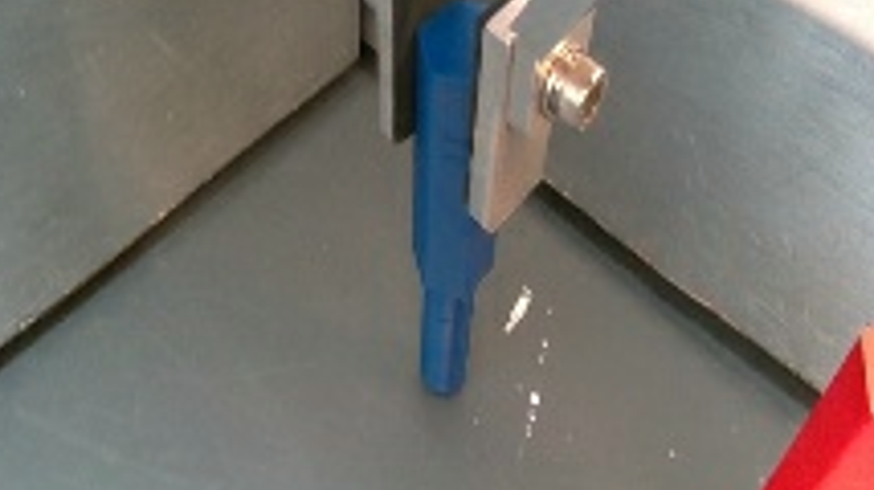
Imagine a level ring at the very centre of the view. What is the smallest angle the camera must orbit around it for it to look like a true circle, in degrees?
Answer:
44
